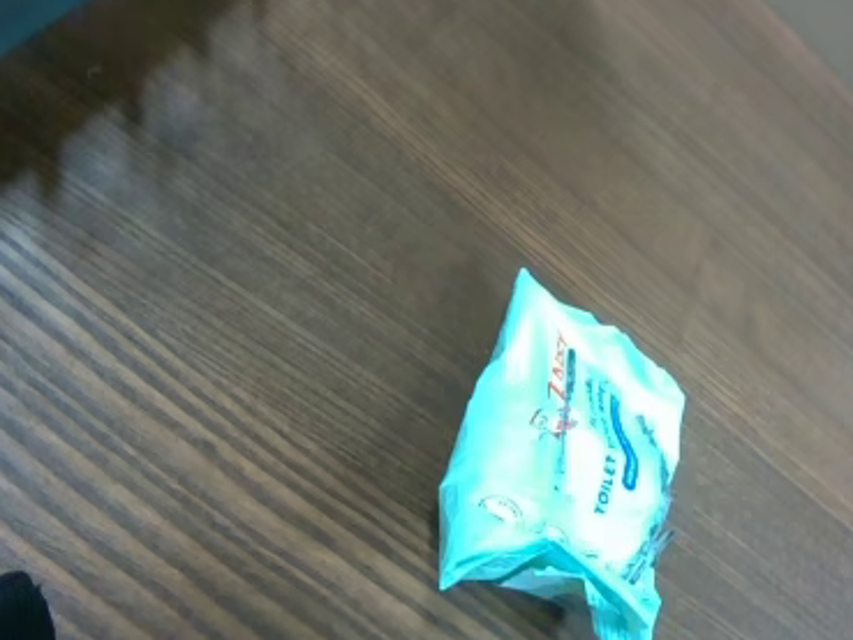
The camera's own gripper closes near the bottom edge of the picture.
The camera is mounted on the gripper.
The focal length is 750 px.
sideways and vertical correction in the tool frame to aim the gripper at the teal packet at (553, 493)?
right 22 mm and down 57 mm

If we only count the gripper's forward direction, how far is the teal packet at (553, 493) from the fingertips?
~101 mm

